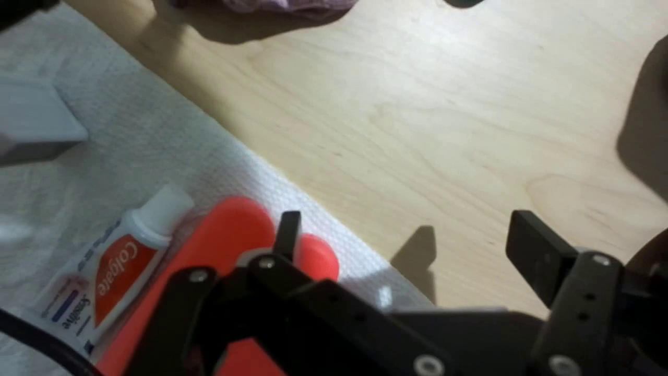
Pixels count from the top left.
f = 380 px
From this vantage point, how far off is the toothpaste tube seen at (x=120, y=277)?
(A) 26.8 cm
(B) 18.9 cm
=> B
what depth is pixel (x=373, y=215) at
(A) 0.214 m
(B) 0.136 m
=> A
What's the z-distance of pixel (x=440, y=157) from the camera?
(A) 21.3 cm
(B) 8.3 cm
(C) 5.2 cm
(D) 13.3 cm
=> A
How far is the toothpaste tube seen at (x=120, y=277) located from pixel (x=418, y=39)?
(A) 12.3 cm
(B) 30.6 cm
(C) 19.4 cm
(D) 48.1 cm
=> C
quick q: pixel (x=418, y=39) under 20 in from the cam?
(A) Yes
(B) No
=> A
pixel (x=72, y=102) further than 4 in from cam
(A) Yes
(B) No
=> A
